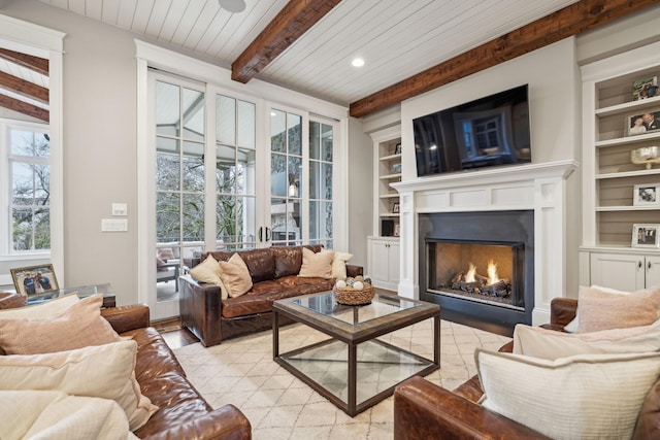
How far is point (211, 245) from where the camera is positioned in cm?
374

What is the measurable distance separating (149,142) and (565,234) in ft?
14.1

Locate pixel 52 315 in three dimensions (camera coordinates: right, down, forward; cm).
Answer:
(-124, 43, 139)

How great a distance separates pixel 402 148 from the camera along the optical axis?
445 centimetres

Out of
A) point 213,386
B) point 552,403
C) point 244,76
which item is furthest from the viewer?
point 244,76

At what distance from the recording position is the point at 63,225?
111 inches

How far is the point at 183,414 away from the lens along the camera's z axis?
42.4 inches

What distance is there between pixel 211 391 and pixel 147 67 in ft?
10.7

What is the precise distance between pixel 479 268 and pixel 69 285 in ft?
14.6

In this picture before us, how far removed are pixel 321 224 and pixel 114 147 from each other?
2815 mm

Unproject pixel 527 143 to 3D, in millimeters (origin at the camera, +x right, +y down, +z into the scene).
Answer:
(2007, -775, 3158)

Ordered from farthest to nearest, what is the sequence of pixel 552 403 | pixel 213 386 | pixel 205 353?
1. pixel 205 353
2. pixel 213 386
3. pixel 552 403

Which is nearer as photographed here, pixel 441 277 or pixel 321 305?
pixel 321 305

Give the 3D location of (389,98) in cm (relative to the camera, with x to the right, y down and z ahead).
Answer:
(85, -175, 448)

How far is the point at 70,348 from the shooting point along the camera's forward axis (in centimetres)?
119

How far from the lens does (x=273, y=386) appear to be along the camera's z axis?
81.0 inches

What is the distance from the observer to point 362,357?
97.3 inches

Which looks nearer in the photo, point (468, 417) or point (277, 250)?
point (468, 417)

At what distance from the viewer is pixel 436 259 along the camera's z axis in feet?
13.6

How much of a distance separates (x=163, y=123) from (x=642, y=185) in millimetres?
4879

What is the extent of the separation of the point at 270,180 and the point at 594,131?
12.0 ft

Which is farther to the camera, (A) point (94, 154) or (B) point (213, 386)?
(A) point (94, 154)

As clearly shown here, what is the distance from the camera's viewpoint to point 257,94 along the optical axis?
4.08 meters
